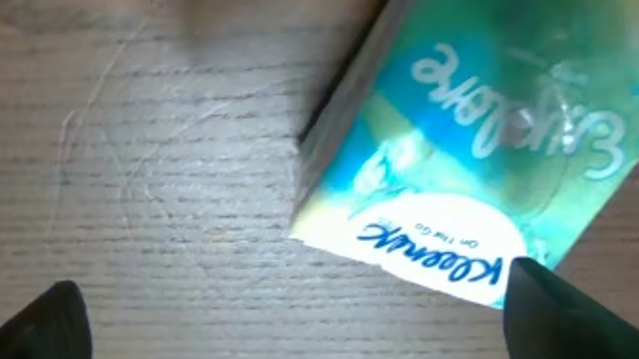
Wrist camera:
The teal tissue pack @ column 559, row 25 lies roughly 6cm from the fingertips.
